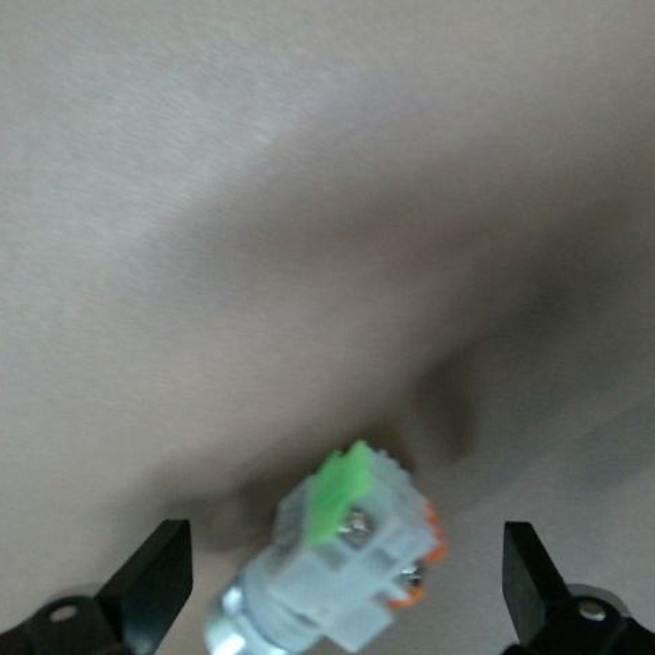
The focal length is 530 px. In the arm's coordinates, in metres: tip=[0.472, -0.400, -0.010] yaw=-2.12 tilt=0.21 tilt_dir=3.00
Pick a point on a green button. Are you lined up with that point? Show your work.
Green button: pixel (336, 558)
Spot straight below the gripper: (349, 533)
Gap right in the picture ≈ -0.004 m
Gap up in the picture ≈ 0.020 m (measured in the arm's xy plane; from this camera angle, the point appears below the landing spot)
Picture right, in the arm's axes = (cos(yaw), sin(yaw)) = (cos(-2.12), sin(-2.12)) = (-0.522, -0.853)
Picture up, in the arm's axes = (-sin(yaw), cos(yaw)) = (0.853, -0.522)
Move = gap right × picture right + gap up × picture up = -0.004 × (-0.522, -0.853) + 0.020 × (0.853, -0.522) = (0.019, -0.007) m
Target = tip + move = (0.472, -0.400) + (0.019, -0.007) = (0.491, -0.407) m
Distance to move = √(0.019² + (-0.007)²) = 0.02025 m
Lined up (within 0.02 m)? 0.02025 ≥ 0.02, so no
